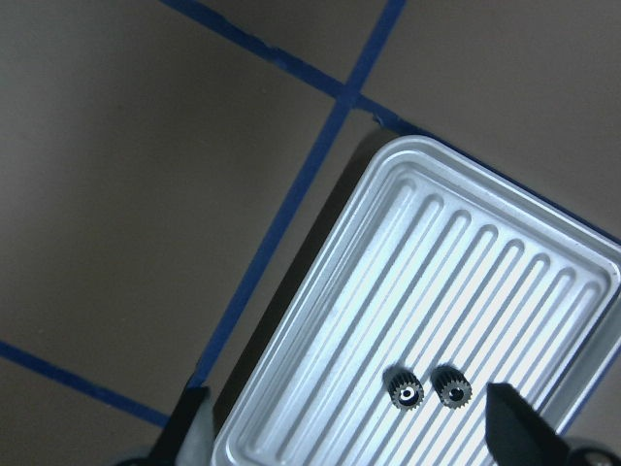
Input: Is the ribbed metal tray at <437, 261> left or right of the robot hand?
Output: right
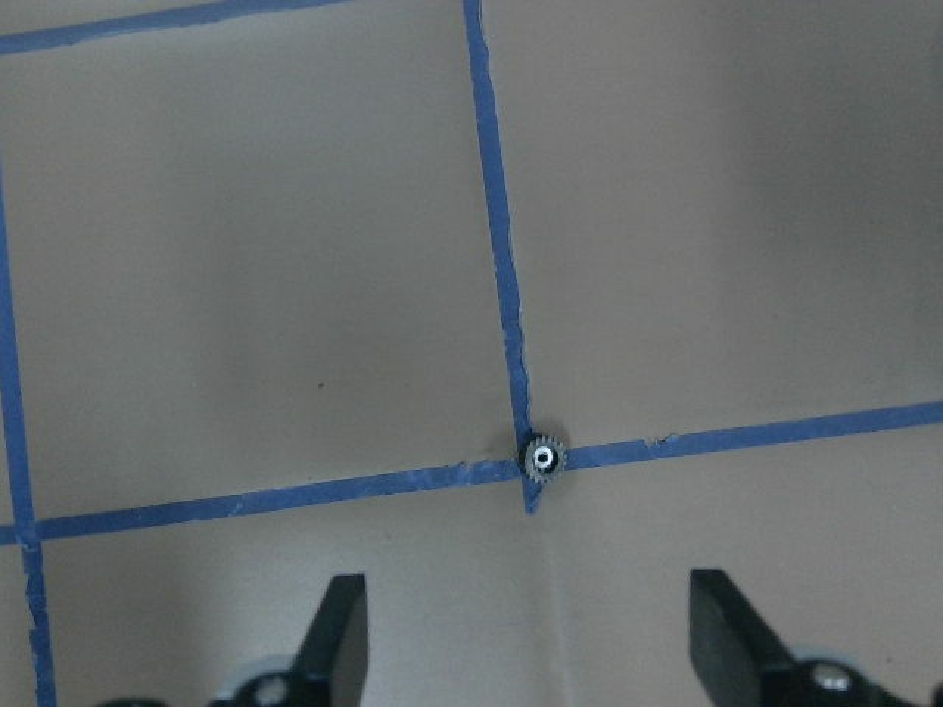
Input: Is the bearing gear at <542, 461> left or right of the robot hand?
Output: right
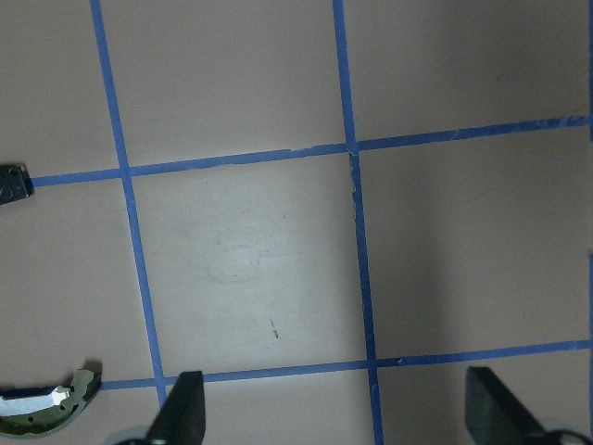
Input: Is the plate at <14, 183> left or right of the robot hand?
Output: left
